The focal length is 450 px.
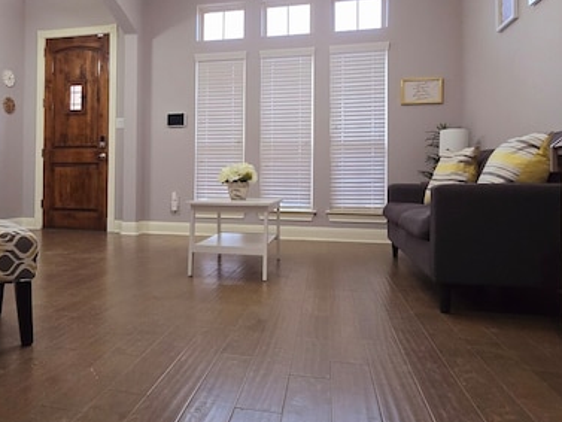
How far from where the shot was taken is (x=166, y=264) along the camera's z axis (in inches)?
135

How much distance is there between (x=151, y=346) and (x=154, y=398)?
1.41ft

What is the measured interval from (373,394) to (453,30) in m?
4.51

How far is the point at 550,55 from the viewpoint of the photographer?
3035 mm

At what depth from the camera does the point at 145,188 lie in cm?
534

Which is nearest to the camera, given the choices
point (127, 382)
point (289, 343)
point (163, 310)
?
point (127, 382)

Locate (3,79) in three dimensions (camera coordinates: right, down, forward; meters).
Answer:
(-3.44, -1.63, 5.04)

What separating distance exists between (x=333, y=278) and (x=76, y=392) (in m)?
2.07

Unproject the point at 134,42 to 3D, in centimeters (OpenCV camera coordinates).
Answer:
(-176, -202, 508)

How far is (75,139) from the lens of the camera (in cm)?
550

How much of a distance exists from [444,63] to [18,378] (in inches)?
191

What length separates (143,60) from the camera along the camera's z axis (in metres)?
5.21

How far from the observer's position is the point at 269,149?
5174mm

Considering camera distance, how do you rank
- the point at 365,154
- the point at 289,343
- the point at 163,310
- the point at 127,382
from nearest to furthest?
1. the point at 127,382
2. the point at 289,343
3. the point at 163,310
4. the point at 365,154

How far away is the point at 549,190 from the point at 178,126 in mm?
3979

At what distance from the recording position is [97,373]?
4.69 ft

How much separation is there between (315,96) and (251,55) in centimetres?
88

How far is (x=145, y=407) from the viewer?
1.23 meters

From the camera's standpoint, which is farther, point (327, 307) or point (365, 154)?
point (365, 154)

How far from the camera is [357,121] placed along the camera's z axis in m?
5.07

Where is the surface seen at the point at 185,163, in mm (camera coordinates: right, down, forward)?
(-1161, -576, 5266)

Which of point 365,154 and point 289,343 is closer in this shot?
point 289,343

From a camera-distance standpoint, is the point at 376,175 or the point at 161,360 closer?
the point at 161,360
